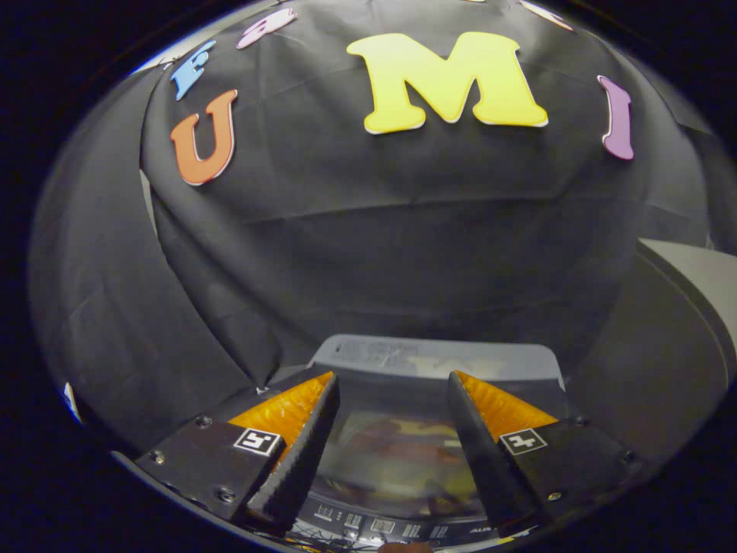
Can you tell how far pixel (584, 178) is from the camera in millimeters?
351 mm.
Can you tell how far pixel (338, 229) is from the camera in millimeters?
583 mm.
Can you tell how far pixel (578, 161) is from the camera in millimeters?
333 mm.
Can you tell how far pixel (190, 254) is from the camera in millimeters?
737 mm.
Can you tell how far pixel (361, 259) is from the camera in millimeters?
622 mm.
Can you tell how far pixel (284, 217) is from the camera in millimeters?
601 mm.
